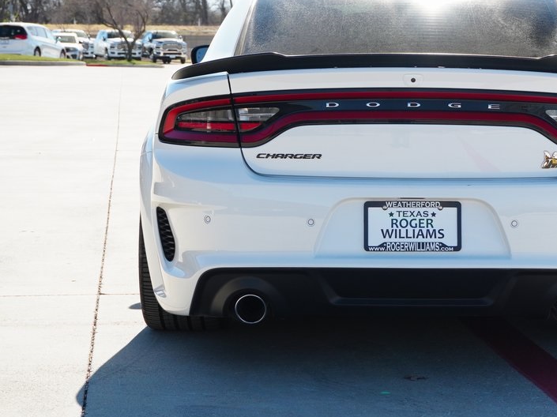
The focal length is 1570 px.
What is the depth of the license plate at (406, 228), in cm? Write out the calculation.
Endpoints: (363, 225), (461, 225)
Physical size: about 31.7 cm
Size in pixels = 461 - 363 = 98 px
Depth = focal length * physical size / size in pixels = 1570 * 31.7 / 98 = 507.8 cm
